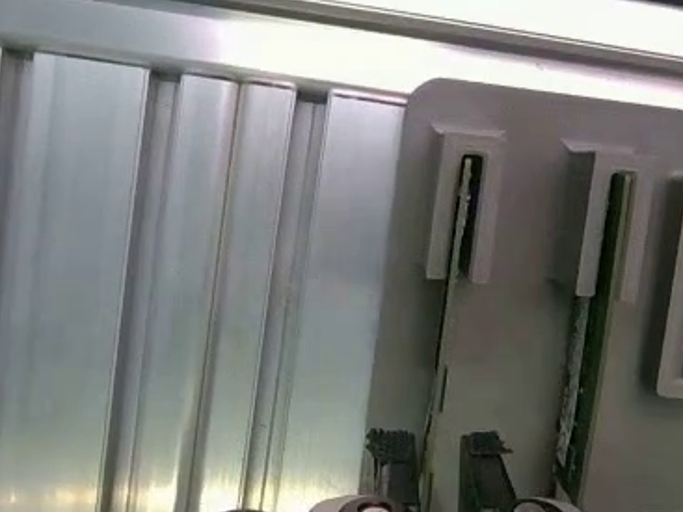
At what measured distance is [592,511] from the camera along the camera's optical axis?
0.200 meters

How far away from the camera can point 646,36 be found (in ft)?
0.624

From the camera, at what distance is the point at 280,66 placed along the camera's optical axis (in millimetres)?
197

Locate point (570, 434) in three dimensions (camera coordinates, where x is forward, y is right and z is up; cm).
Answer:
(18.5, 5.9, -4.6)

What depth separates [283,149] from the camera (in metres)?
0.199

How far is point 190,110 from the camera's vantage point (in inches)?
7.86

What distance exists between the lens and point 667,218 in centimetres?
18.8

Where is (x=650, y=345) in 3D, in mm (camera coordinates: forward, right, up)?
(193, 84, -24)

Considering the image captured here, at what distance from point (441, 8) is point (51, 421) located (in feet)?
0.513

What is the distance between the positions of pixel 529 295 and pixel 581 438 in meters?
0.039

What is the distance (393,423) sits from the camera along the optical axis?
7.87 inches

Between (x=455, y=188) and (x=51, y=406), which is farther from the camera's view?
(x=51, y=406)

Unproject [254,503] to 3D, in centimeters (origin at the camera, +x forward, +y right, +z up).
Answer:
(21.2, -2.4, -7.0)

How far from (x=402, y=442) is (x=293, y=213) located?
3.14 inches

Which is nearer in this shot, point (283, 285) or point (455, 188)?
point (455, 188)

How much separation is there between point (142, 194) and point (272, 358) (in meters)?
0.057

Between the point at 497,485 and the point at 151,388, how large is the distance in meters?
0.117

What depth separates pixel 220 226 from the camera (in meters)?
0.203

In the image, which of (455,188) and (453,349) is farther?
(453,349)

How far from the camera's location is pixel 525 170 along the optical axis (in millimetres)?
190

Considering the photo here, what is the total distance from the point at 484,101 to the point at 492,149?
2.7 cm
